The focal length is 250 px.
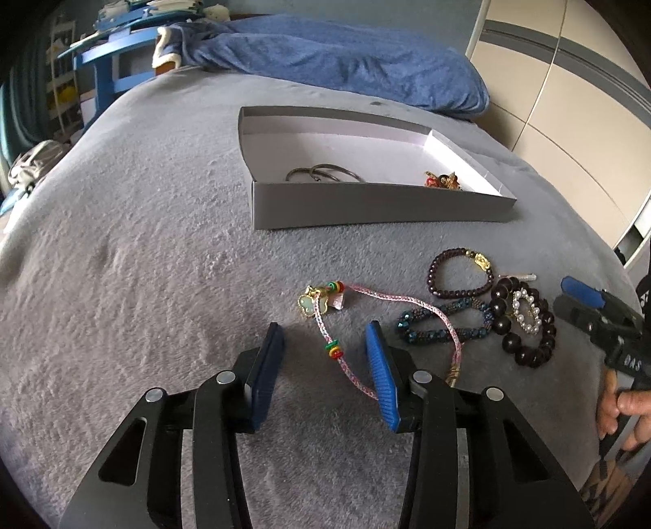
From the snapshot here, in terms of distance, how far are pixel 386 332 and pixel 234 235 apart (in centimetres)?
10.8

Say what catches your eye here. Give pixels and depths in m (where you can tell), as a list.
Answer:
- purple bead bracelet (460, 273)
- grey box (366, 204): 0.163 m
- dark blue beaded bracelet (479, 333)
- black bead bracelet (525, 326)
- pink cord bracelet (391, 309)

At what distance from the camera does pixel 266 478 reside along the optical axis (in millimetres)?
70

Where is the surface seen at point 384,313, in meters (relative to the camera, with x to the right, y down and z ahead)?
(0.032, 0.025, 0.134)

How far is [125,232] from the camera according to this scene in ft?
0.434

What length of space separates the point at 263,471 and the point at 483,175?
36.6 cm

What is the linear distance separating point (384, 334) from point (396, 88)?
3.256 ft

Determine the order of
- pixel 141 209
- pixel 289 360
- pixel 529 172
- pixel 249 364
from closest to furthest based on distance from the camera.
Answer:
pixel 249 364, pixel 289 360, pixel 141 209, pixel 529 172

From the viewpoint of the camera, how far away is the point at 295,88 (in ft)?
1.716

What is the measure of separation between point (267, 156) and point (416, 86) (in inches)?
35.47

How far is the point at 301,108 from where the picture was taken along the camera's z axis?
259mm

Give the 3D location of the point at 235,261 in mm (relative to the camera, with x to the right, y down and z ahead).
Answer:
(-52, -4, 138)

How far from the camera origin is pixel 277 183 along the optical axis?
0.130 m

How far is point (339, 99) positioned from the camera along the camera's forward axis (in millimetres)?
488

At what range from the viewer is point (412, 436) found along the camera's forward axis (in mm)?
90

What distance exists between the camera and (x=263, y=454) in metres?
0.077

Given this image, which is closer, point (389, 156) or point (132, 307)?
point (132, 307)

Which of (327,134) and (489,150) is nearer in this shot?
(327,134)
